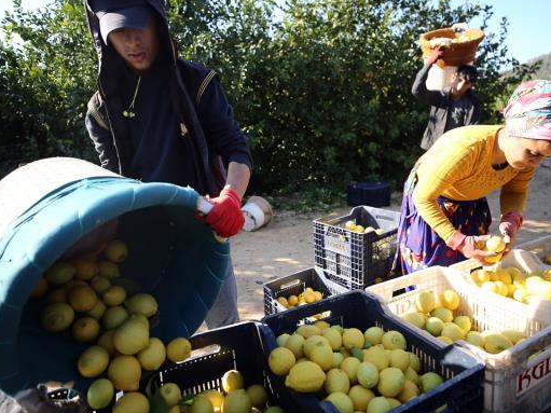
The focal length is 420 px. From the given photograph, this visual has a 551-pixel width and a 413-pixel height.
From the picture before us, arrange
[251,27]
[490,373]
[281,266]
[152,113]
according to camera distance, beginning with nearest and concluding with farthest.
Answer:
[490,373]
[152,113]
[281,266]
[251,27]

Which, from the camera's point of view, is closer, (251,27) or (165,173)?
(165,173)

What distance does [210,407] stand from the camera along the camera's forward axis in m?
1.50

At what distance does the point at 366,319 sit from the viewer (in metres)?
2.00

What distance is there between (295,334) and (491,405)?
73 cm

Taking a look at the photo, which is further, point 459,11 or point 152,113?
point 459,11

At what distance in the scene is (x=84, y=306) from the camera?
1.26m

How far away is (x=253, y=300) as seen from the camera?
4129 mm

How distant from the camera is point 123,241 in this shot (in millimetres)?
1507

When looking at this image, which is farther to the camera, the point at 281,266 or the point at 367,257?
the point at 281,266

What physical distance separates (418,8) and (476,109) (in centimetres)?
595

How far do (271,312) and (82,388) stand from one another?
6.62ft

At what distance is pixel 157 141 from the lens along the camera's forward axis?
2.05 metres

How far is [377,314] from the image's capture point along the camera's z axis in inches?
75.2

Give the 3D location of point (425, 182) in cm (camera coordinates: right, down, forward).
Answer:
(79, -13, 223)

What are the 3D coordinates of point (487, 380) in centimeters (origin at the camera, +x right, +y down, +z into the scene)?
(75, 61, 152)

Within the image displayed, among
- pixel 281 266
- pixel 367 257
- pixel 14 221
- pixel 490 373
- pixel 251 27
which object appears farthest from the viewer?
pixel 251 27

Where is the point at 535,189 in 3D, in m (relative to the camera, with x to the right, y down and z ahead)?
(4.94, -0.33, 8.14)

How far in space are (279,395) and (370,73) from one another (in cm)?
797

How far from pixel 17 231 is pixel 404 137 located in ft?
29.0

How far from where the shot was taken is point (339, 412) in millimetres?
1268

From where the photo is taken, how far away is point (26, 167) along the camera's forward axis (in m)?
1.41

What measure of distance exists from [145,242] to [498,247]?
5.67ft
